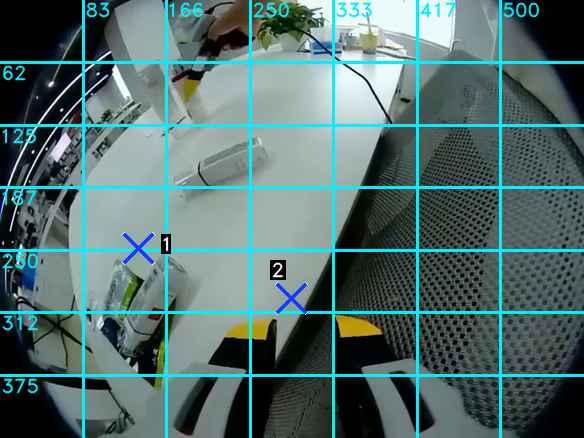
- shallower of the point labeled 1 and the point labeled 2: the point labeled 2
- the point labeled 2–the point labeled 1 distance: 218 mm
